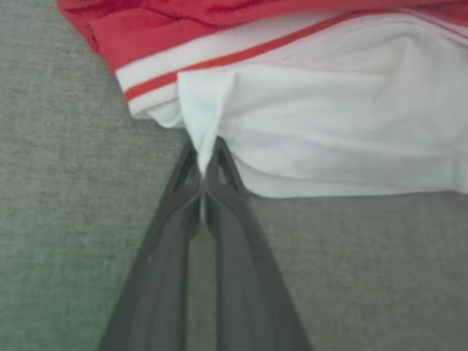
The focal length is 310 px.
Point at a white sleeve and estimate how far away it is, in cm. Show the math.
Pixel: (351, 130)
Edge pixels: (339, 30), (343, 196)
Apparent size = sqrt((343 - 339)**2 + (196 - 30)**2) = 166 px
True size ~ 6.1 cm
Distance = focal length * true size / apparent size = 310 * 6.1 / 166 = 11.4 cm
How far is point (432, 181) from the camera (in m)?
0.113
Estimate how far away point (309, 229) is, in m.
0.102
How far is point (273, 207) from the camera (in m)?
0.104
